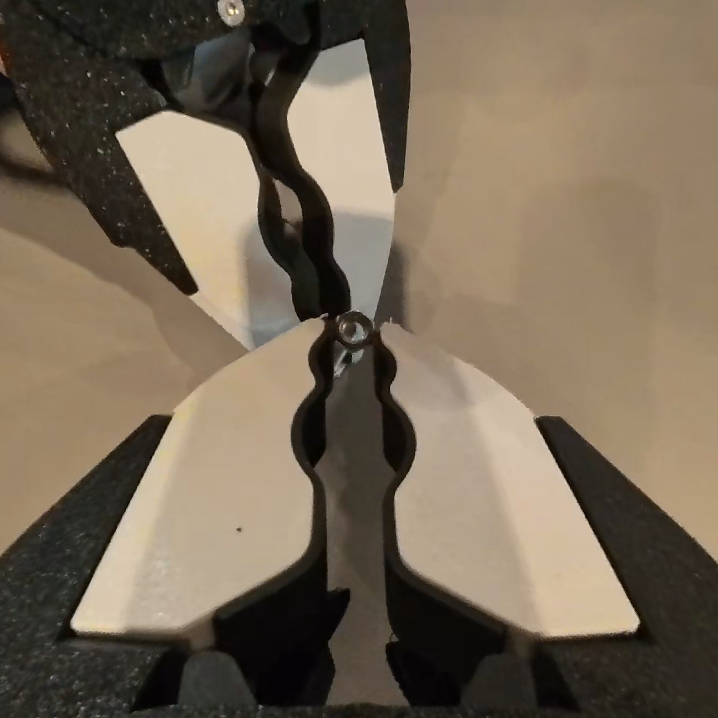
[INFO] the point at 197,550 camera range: 0.071 metres
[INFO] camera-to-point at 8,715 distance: 0.054 metres
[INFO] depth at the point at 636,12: 0.250 metres
